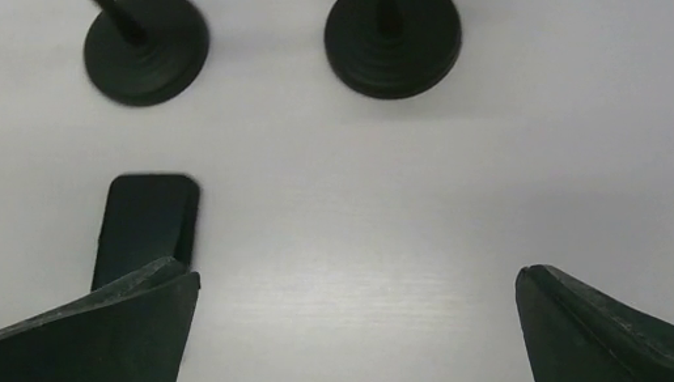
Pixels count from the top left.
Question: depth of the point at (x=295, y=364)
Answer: Roughly 40.0 cm from the viewpoint.

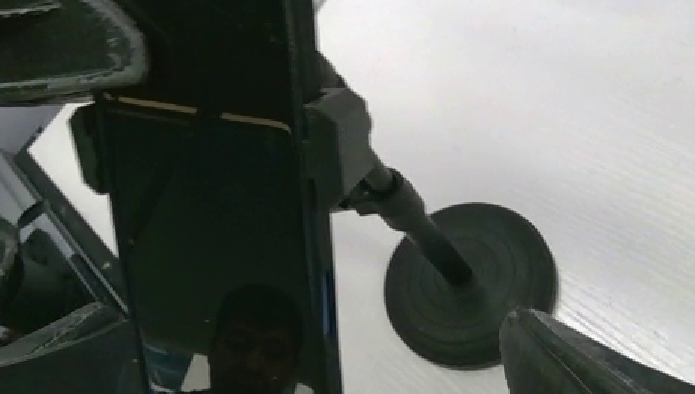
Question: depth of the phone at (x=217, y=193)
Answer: Roughly 18.3 cm from the viewpoint.

